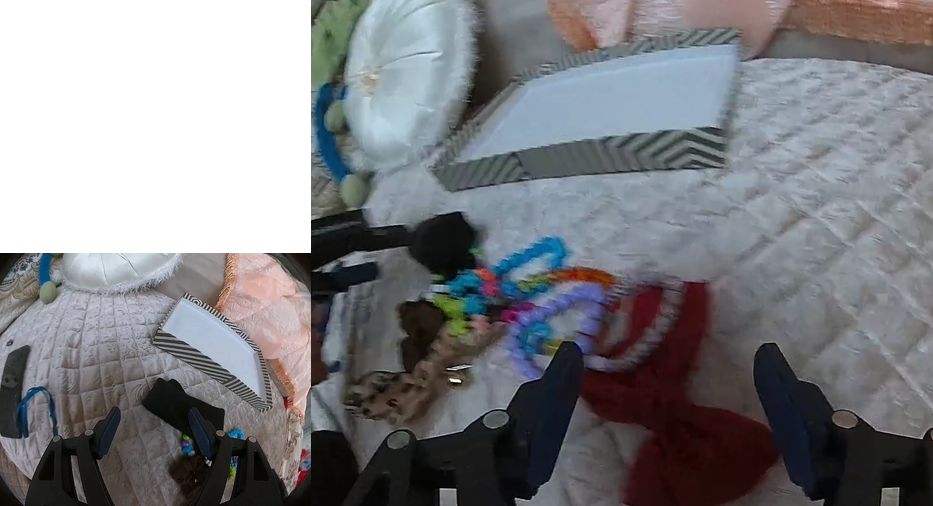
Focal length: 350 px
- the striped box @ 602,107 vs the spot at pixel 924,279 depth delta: 22.1 centimetres.
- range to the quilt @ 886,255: 15.9 centimetres.
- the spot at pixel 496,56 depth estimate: 52.5 centimetres.
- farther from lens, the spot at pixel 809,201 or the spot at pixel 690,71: The spot at pixel 690,71.
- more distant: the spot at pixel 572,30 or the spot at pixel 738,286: The spot at pixel 572,30.
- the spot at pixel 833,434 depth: 6.3 centimetres.
